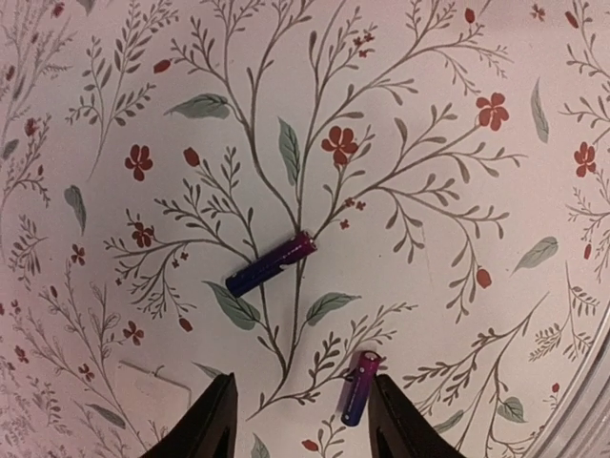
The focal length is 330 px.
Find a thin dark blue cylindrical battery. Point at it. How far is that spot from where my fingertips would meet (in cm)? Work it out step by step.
Where the fingertips would meet: pixel (303, 392), depth ≈ 9.3 cm
Thin dark blue cylindrical battery: pixel (299, 247), depth ≈ 13.3 cm
Forward = object depth − fingertip depth = 13.3 − 9.3 = 4.0 cm
Right of the fingertips ≈ -0.1 cm
Down from the fingertips ≈ -4.3 cm
Distance = √(forward² + right² + down²) = √(4.0² + (-0.1)² + (-4.3)²) = 5.9 cm
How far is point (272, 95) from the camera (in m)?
0.13
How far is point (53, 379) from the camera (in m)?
0.17
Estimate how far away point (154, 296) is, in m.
0.15
